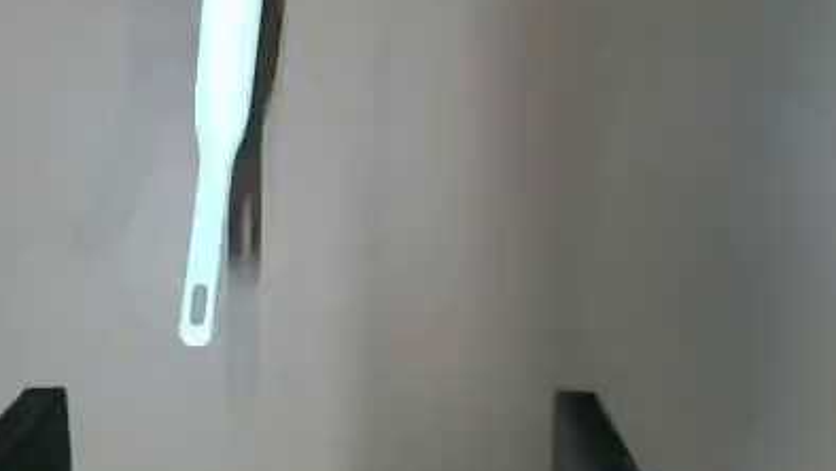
[INFO] forward TCP travel left to the brush at pixel (219,115): 41.5 centimeters
[INFO] end effector line-up move for the brush at pixel (219,115): 9.5 centimeters to the left, 1.3 centimeters up
